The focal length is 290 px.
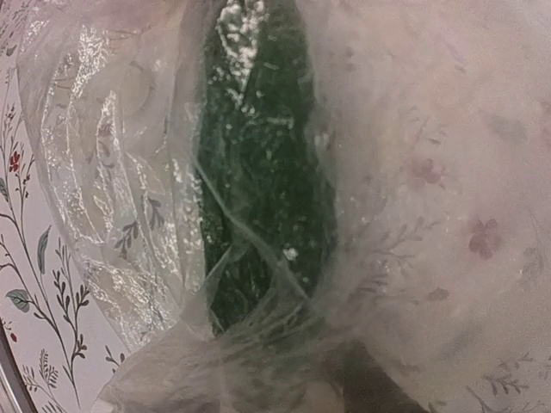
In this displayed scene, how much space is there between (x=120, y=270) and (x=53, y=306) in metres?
0.059

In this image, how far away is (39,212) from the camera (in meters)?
0.133

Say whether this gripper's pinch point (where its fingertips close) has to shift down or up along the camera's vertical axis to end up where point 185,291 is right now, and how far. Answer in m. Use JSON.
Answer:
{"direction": "up", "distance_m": 0.018}

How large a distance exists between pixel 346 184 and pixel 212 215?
0.170ft

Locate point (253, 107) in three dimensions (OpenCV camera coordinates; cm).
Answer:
(-0.9, -3.9, 11.3)

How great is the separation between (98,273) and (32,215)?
7.0 centimetres

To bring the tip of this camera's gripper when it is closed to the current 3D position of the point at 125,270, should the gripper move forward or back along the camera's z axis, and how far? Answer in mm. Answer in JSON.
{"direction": "forward", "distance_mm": 23}

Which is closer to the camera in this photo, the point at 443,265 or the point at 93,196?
the point at 443,265

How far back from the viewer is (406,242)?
0.322ft

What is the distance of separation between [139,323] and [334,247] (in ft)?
0.295

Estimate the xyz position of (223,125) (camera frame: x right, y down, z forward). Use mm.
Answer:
(-22, -32, 115)

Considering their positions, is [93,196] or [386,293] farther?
[93,196]

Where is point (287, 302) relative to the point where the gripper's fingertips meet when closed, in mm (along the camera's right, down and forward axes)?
(3, -18, 7)

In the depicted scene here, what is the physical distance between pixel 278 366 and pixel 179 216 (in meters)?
0.071

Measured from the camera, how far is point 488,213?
0.093 m

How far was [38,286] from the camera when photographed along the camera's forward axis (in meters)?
0.127

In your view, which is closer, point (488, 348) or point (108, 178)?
point (488, 348)

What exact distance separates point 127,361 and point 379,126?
0.490 feet

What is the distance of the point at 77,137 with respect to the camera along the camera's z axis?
13.4 cm

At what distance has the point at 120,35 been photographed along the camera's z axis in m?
0.141

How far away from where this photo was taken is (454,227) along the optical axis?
0.096m

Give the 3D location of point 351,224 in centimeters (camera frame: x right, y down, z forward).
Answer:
(2.7, 0.7, 10.3)

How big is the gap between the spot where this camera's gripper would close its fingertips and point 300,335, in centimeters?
1.0

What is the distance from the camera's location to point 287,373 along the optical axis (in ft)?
0.321

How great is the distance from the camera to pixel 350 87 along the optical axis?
4.33 inches
